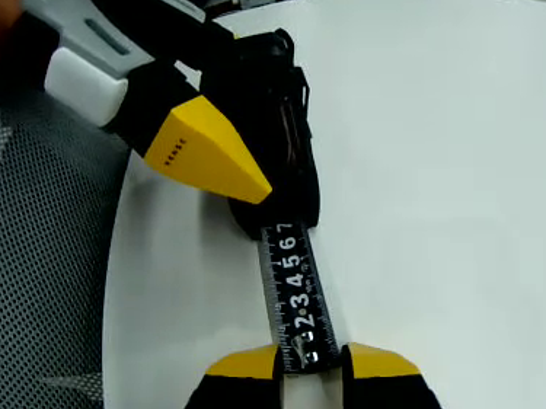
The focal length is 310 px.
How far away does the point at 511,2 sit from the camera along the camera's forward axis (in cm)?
34.4

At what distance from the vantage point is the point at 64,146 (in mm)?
202

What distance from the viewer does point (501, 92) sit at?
199 mm

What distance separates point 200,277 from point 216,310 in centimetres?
2.2

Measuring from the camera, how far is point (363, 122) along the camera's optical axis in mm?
203

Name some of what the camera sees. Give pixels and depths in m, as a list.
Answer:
- case (277,125): 0.129 m

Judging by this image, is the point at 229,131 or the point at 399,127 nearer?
the point at 229,131

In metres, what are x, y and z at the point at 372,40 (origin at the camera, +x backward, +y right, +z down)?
(-0.279, 0.099, -0.174)

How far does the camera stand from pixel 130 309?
0.515ft

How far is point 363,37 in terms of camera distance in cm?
28.5

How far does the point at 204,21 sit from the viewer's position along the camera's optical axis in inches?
6.29

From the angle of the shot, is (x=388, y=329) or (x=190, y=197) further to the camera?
(x=190, y=197)

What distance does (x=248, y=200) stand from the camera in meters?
0.121

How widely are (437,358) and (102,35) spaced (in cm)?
18.8

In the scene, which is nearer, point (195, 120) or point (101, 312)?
point (195, 120)

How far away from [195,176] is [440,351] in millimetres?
126

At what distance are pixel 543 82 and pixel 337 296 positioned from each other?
0.294 m

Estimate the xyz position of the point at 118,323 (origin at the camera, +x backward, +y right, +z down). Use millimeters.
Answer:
(-153, -91, 68)
